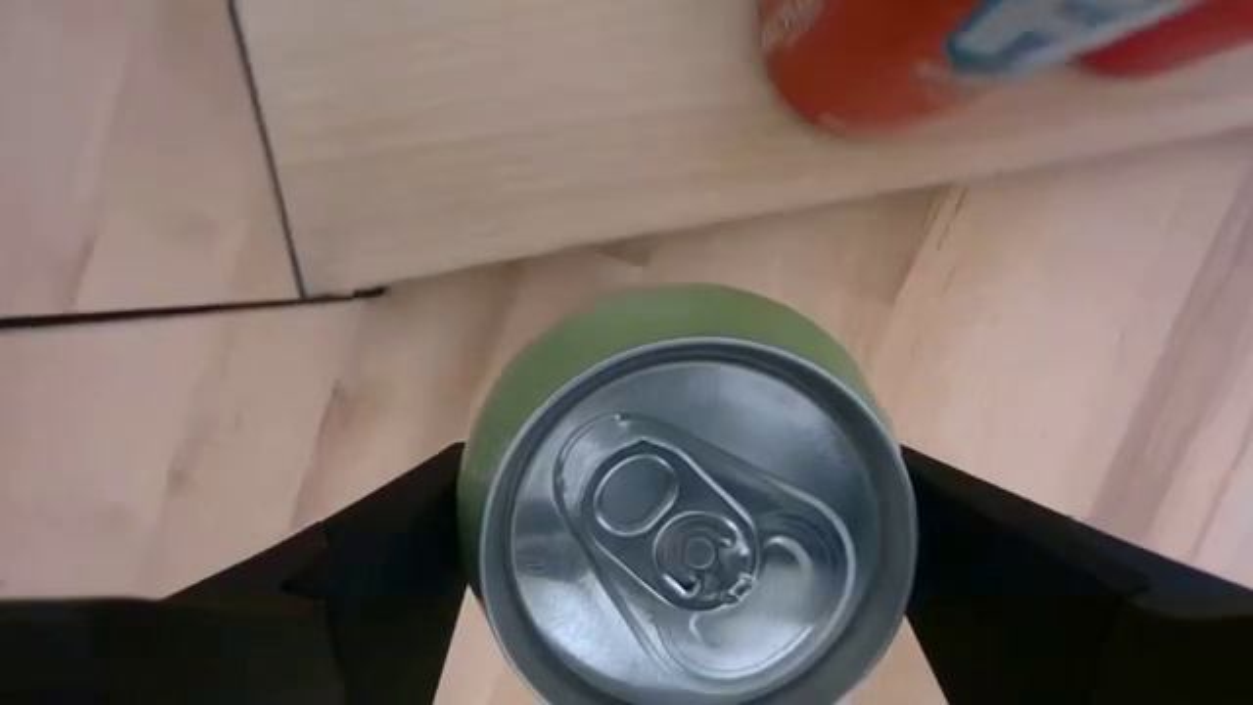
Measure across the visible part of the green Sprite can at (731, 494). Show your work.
Actual size ≈ 5.9 cm
Edge pixels: (459, 494), (911, 494)
Size in the image = 911 − 459 = 452 px
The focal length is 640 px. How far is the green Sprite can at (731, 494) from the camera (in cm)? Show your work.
Distance from the camera = focal length × actual size ÷ size in the image = 640 × 5.9 ÷ 452 = 8.4 cm
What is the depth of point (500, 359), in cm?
23.0
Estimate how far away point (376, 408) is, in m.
0.229
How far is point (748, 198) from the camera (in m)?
0.188
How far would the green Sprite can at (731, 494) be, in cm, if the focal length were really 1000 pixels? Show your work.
Distance from the camera = focal length × actual size ÷ size in the image = 1000 × 5.9 ÷ 452 = 13.1 cm
